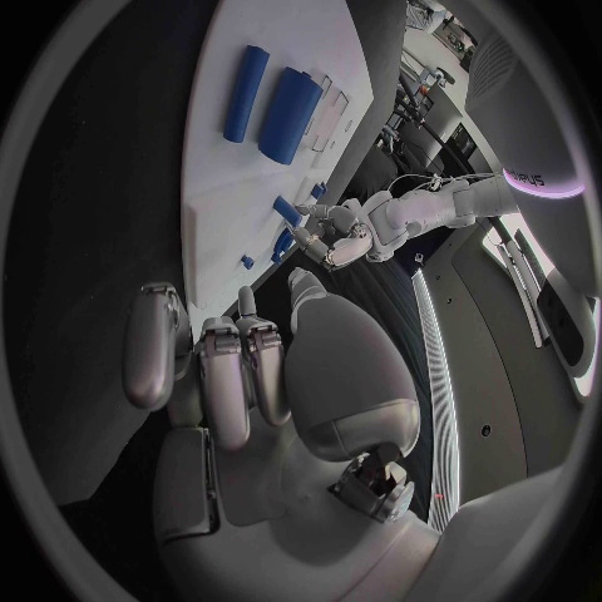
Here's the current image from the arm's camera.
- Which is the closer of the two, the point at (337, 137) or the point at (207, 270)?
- The point at (207, 270)
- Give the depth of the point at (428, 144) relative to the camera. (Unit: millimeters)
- 949 mm
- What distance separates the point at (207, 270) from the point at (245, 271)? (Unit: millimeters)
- 125 mm
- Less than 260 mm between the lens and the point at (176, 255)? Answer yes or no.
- Yes
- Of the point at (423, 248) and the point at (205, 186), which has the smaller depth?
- The point at (205, 186)
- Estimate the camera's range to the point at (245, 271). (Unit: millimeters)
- 273 mm
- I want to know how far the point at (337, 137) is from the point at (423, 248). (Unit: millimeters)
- 4253 mm
